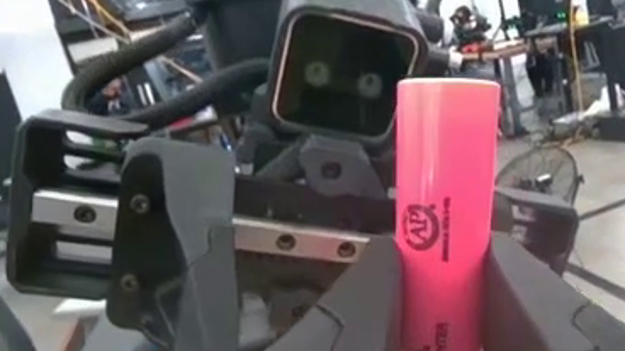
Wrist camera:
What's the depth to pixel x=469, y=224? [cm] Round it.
9 cm

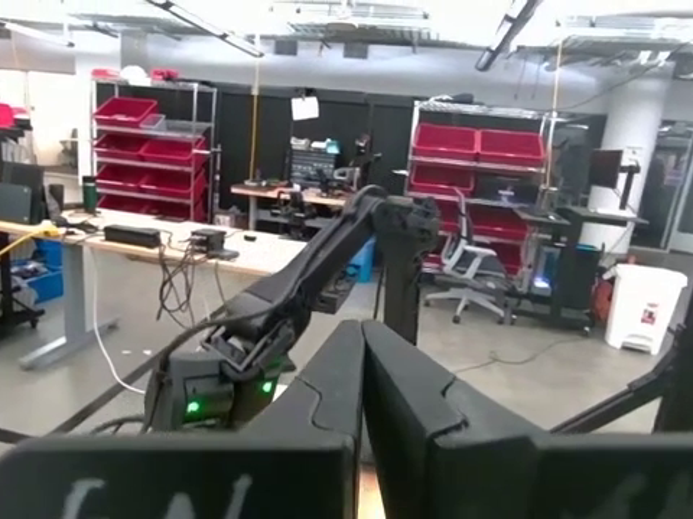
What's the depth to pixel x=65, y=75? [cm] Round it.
544 cm

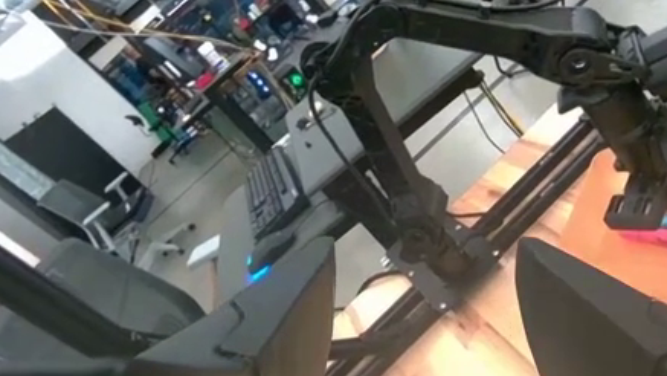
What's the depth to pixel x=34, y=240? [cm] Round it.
486 cm

